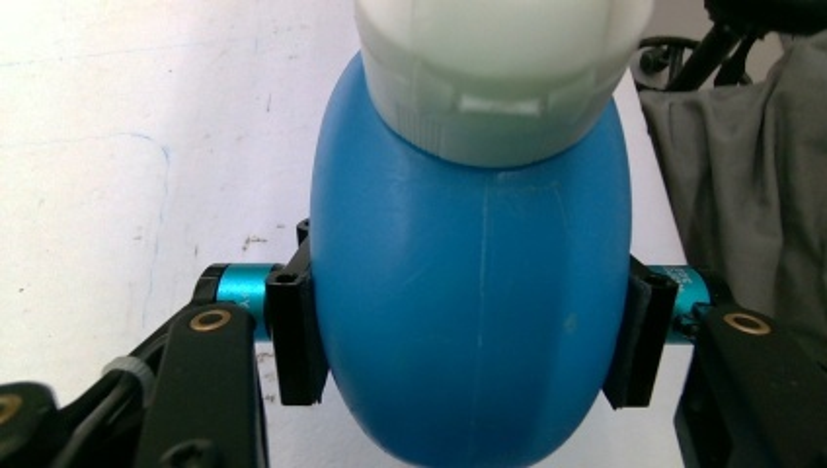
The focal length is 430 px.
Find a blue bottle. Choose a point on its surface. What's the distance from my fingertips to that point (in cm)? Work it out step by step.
Where the fingertips would meet: pixel (449, 261), depth ≈ 11.4 cm
Blue bottle: pixel (469, 256), depth ≈ 6.9 cm
Forward = object depth - fingertip depth = 6.9 - 11.4 = -4.5 cm
Right of the fingertips ≈ -0.1 cm
Down from the fingertips ≈ -0.4 cm
Total distance = √(forward² + right² + down²) = √((-4.5)² + (-0.1)² + (-0.4)²) = 4.5 cm
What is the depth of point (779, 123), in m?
0.268
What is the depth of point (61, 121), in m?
0.290
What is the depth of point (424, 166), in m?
0.068
